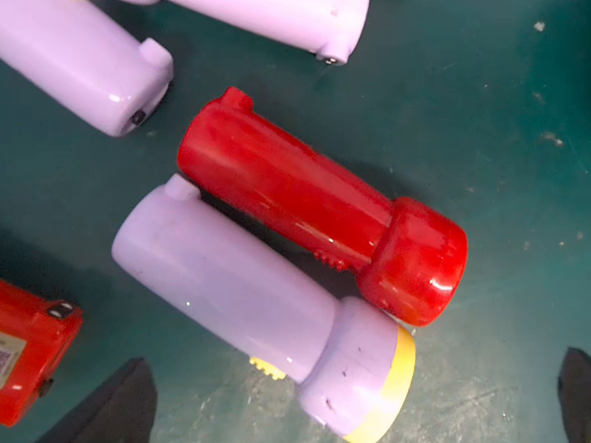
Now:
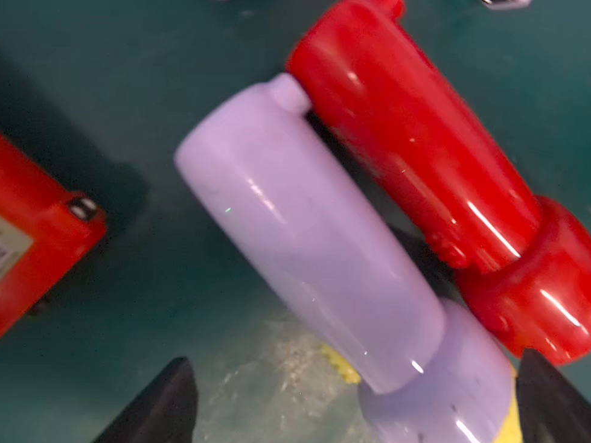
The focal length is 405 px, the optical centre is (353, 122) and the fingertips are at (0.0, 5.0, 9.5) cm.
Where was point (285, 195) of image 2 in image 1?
[187, 260]
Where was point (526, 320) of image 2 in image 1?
[397, 294]
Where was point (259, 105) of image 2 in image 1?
[157, 202]
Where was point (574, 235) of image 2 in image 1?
[422, 220]
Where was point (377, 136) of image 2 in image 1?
[249, 196]
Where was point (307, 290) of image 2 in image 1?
[220, 322]
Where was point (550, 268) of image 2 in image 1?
[400, 252]
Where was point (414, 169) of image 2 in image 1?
[281, 212]
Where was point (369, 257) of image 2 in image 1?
[262, 284]
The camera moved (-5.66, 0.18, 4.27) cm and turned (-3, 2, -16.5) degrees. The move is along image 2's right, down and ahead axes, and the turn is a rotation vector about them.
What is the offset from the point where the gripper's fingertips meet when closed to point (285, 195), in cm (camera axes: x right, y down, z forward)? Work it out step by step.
Match in image 1: (187, 260)
Lens distortion: small
Without the rotation = (187, 260) rotated by (3, -2, 16.5) degrees = (143, 184)
Shift in x = 143 - 285 = -142 px
Pixels from centre = 143 - 353 = -210 px
Depth = (focal length * move right - pixels from centre * move ahead) / shift = (405 * (-5.66) - (-210) * 4.27) / (-142) = (-2292.3 - (-896.7)) / (-142) = -1395.6 / (-142) = 9.8 cm
Right of the camera = (x - centre x) * depth / focal length = (285 - 353) * 9.8 / 405 = -1.6 cm
Down from the camera = (y - centre y) * depth / focal length = (195 - 122) * 9.8 / 405 = 1.8 cm
From the fingertips = (right, down, depth) - fingertips = (-1.6, 1.8, 9.8) - (0.0, 5.0, 9.5) = (-1.6, -3.2, 0.3) cm
Would closing now pinch that exact spot? no
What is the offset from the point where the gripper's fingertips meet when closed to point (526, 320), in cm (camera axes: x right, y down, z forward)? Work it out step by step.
Match in image 1: (397, 294)
Lens distortion: small
Without the rotation = (397, 294) rotated by (3, -2, 16.5) degrees = (336, 273)
Shift in x = 336 - 526 = -190 px
Pixels from centre = 336 - 353 = -17 px
Depth = (focal length * move right - pixels from centre * move ahead) / shift = (405 * (-5.66) - (-17) * 4.27) / (-190) = (-2292.3 - (-72.59)) / (-190) = -2219.71 / (-190) = 11.7 cm
Right of the camera ~ 5.0 cm
Down from the camera ~ 5.4 cm
From the fingertips = (right, down, depth) - fingertips = (5.0, 5.4, 11.7) - (0.0, 5.0, 9.5) = (5.0, 0.4, 2.2) cm
Would closing now pinch that exact spot? no
